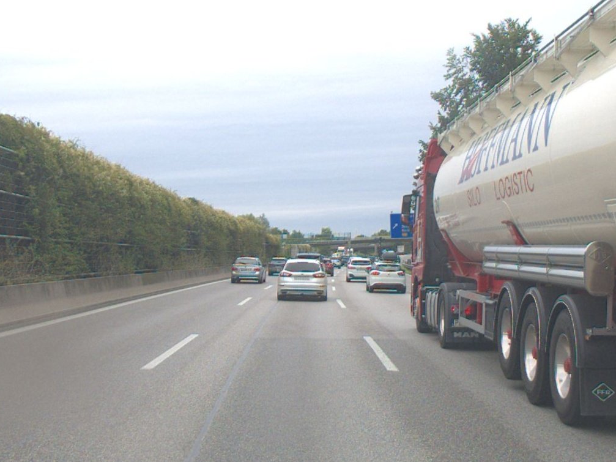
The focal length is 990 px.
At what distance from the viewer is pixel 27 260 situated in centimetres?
2281

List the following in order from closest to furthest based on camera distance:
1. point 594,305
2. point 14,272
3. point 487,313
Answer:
1. point 594,305
2. point 487,313
3. point 14,272

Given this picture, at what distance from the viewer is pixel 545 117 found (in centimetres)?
1049

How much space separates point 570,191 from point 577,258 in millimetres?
673

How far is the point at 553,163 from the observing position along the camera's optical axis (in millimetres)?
9984

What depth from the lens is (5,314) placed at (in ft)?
68.8

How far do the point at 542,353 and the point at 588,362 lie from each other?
1799mm

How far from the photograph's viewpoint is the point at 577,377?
9.20m

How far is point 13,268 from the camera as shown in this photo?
22095 mm

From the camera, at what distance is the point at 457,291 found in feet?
52.6

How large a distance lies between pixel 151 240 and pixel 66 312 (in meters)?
17.0

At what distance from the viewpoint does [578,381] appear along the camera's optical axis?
9.13 meters

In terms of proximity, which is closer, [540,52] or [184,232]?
[540,52]

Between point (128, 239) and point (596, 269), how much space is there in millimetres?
32065

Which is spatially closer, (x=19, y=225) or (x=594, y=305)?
(x=594, y=305)

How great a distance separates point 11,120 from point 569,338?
19.1 meters

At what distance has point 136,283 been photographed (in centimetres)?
3710

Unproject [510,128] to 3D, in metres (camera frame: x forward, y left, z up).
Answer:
(12.34, -2.53, 1.22)

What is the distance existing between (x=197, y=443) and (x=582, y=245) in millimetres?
4463

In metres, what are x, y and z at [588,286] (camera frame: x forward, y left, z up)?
(8.69, -2.48, -0.46)

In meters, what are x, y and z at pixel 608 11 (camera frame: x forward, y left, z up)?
(8.63, -2.62, 1.83)

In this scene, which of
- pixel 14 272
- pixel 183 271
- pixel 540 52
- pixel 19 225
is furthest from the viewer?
pixel 183 271

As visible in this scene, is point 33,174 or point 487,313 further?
point 33,174
